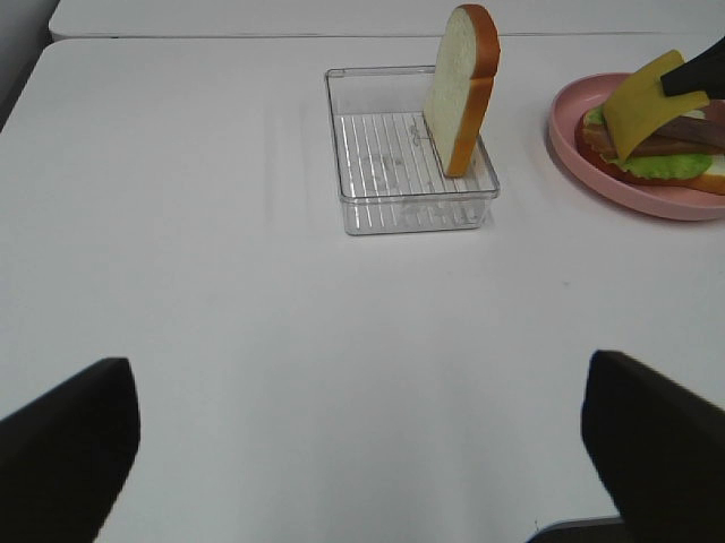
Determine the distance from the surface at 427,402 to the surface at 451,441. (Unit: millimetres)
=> 30 mm
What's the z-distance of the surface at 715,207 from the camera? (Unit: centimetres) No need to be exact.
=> 48 cm
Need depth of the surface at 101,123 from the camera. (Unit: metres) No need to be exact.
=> 0.57 m
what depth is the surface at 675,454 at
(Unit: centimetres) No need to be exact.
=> 9 cm
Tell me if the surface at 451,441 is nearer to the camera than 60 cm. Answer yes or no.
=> Yes
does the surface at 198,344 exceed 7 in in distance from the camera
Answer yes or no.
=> Yes
